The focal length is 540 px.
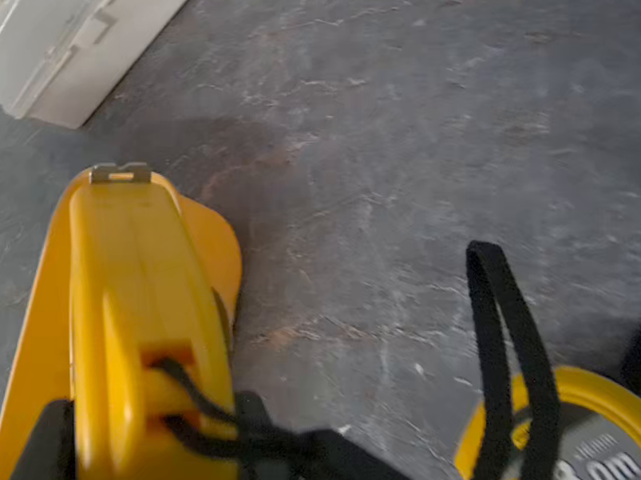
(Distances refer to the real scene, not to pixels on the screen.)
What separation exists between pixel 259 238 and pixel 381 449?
12.4cm

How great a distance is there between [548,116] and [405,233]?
0.08 m

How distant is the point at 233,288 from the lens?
33.5cm

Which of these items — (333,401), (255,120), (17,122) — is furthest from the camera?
(17,122)

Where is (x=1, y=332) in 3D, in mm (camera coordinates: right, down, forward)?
(-344, 102, 541)

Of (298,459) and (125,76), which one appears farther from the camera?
(125,76)

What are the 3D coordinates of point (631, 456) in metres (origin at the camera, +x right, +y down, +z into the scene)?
(0.085, 0.056, 0.209)

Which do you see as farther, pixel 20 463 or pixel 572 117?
pixel 572 117

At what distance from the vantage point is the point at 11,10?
0.38 meters

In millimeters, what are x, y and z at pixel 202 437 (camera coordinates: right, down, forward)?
(-16, 24, 76)

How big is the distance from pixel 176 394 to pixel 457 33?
10.37 inches

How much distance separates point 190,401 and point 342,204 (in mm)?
243

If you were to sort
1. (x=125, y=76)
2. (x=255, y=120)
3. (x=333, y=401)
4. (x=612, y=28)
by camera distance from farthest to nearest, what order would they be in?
1. (x=125, y=76)
2. (x=255, y=120)
3. (x=333, y=401)
4. (x=612, y=28)

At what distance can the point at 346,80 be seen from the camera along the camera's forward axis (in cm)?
32.8

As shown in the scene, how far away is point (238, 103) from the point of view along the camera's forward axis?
1.248ft

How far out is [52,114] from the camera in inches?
18.96

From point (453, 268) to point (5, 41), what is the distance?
0.39m

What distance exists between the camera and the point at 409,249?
0.29 meters

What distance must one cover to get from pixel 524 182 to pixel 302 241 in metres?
0.11

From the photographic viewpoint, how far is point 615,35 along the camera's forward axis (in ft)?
0.84

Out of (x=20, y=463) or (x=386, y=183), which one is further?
(x=386, y=183)

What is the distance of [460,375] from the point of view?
269 mm

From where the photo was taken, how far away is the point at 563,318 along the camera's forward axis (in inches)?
9.92
